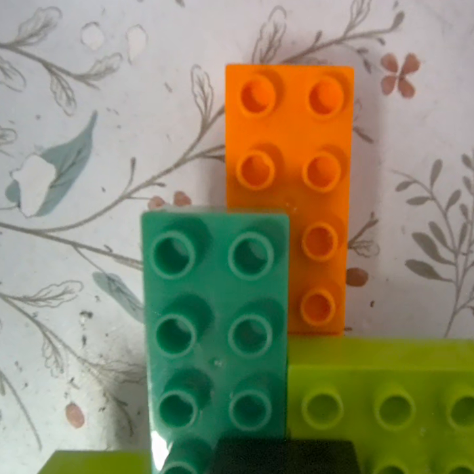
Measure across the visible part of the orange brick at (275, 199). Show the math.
Actual size: about 3.0 cm
Edges: (226, 199), (348, 201)
Size in pixels = sqrt((348 - 226)^2 + (201 - 199)^2) = 122 px
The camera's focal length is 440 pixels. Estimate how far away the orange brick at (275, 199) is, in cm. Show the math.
Depth = focal length * actual size / size in pixels = 440 * 3.0 / 122 = 10.8 cm
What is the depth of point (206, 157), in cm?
12.9
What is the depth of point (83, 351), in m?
0.140
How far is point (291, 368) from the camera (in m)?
0.095
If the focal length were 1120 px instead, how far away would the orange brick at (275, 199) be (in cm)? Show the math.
Depth = focal length * actual size / size in pixels = 1120 * 3.0 / 122 = 27.5 cm
